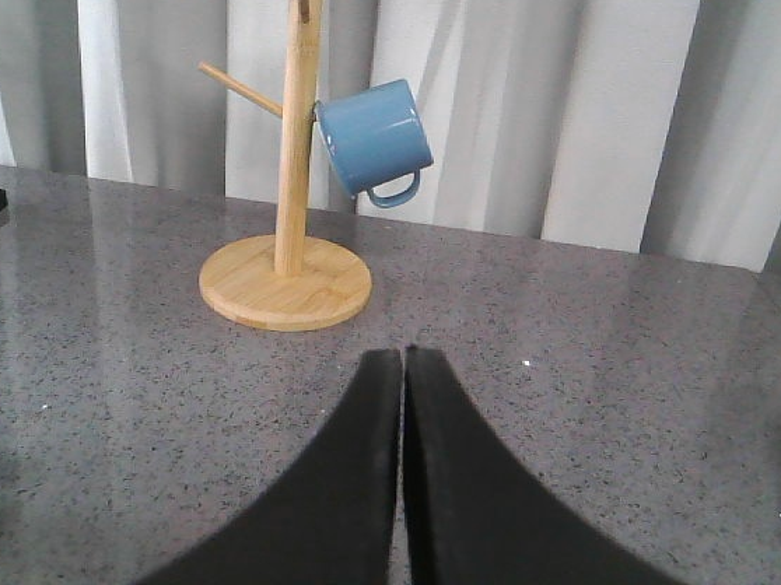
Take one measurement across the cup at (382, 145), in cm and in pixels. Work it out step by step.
True size ≈ 6.6 cm
Edge pixels: (332, 162), (423, 132)
Apparent size = √((423 - 332)² + (162 - 132)²) = 96 px
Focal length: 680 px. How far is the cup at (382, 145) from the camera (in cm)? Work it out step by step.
Distance from the camera = focal length · true size / apparent size = 680 · 6.6 / 96 = 46.8 cm
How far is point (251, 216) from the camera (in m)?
0.647
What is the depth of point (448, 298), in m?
0.555
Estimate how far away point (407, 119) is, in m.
0.468
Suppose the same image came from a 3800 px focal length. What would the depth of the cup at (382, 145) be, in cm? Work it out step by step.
Distance from the camera = focal length · true size / apparent size = 3800 · 6.6 / 96 = 261.2 cm
